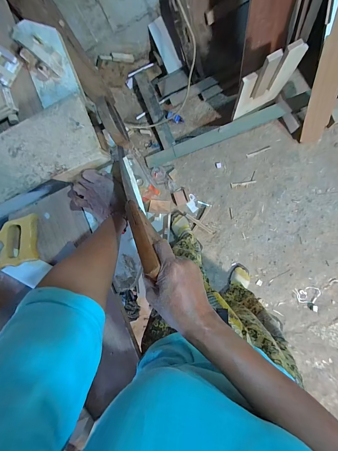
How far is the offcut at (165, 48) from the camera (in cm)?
106.6
